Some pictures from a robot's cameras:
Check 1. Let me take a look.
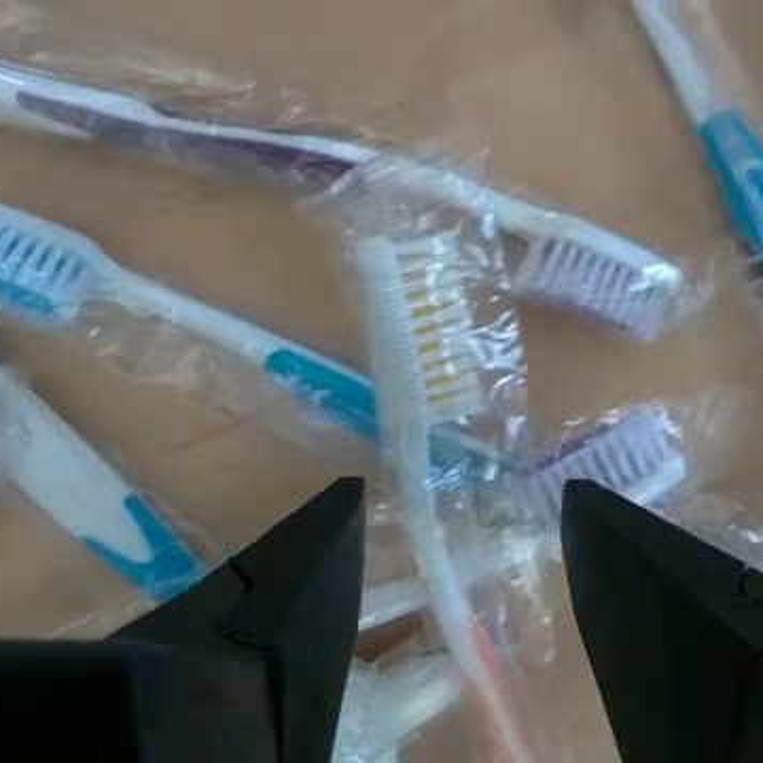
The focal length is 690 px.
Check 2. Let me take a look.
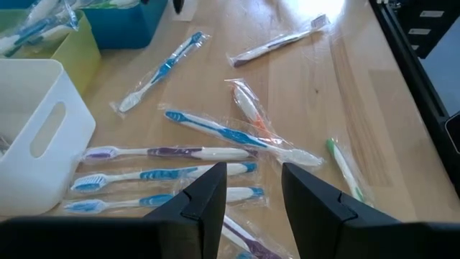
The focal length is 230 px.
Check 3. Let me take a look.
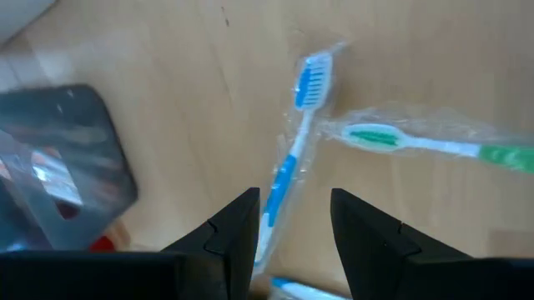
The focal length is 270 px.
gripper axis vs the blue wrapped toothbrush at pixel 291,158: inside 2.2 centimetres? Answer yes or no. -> yes
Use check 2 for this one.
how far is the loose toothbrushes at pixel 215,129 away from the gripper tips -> Distance is 16.1 centimetres.
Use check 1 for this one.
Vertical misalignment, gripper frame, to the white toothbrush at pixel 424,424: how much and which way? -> You need 1.1 centimetres up.
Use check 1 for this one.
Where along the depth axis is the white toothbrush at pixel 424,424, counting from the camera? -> Roughly 11.3 centimetres from the viewpoint.
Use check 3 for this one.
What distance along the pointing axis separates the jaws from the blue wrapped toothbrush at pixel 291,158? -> That'd be 6.7 centimetres.
